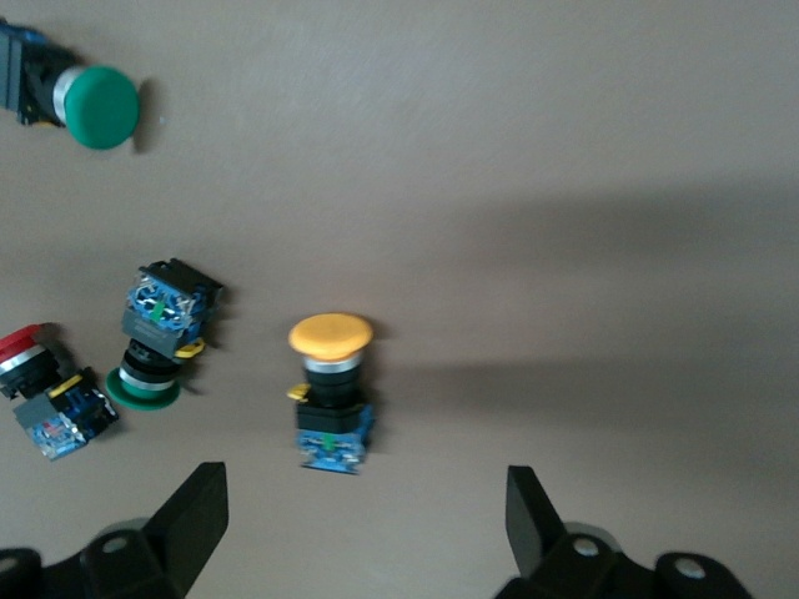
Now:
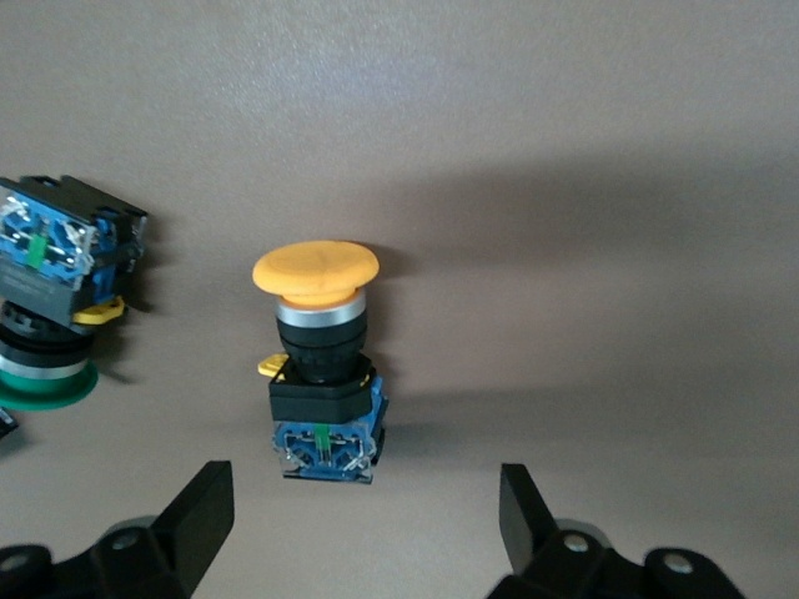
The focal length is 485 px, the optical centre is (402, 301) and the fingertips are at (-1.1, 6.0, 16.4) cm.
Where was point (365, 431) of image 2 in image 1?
[356, 440]
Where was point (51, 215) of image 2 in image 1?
[169, 291]
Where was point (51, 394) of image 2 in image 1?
[152, 400]
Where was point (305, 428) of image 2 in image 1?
[317, 435]
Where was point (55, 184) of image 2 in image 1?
[168, 266]
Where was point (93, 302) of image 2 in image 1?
[186, 343]
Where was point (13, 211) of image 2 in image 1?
[146, 287]
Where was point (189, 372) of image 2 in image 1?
[241, 390]
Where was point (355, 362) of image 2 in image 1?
[351, 394]
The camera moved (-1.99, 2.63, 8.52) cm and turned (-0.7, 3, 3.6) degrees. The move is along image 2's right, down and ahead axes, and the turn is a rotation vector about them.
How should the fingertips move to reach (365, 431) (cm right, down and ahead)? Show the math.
Same point in image 1: (356, 440)
Lens distortion: small
Corrected for the turn = (356, 440) rotated by (0.7, -3, -3.6) degrees = (339, 438)
Disparity in x = 339 - 365 = -26 px
Pixels from centre = 339 - 402 = -63 px
Depth = (focal length · move right - pixels from centre · move ahead) / disparity = (485 · (-1.99) - (-63) · 8.52) / (-26) = (-965.15 - (-536.76)) / (-26) = -428.39 / (-26) = 16.5 cm
Right of the camera = (x - centre x) · depth / focal length = (365 - 402) · 16.5 / 485 = -1.3 cm
Down from the camera = (y - centre y) · depth / focal length = (431 - 301) · 16.5 / 485 = 4.4 cm
Offset = (right, down, depth) - fingertips = (-1.3, 4.4, 16.5) - (-1.1, 6.0, 16.4) = (-0.2, -1.6, 0.1) cm
Is that point where the fingertips would close? maybe
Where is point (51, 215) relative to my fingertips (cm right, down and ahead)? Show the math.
Same point in image 1: (169, 291)
Lens distortion: small
Corrected for the turn = (169, 291) rotated by (0.7, -3, -3.6) degrees = (137, 301)
Disparity in x = 137 - 51 = 86 px
Pixels from centre = 137 - 402 = -265 px
Depth = (focal length · move right - pixels from centre · move ahead) / disparity = (485 · (-1.99) - (-265) · 8.52) / 86 = (-965.15 - (-2257.8)) / 86 = 1292.65 / 86 = 15.0 cm
Right of the camera ≈ -11.0 cm
Down from the camera ≈ -2.7 cm
Offset = (right, down, depth) - fingertips = (-11.0, -2.7, 15.0) - (-1.1, 6.0, 16.4) = (-9.9, -8.7, -1.4) cm
Is that point where the fingertips would close? no
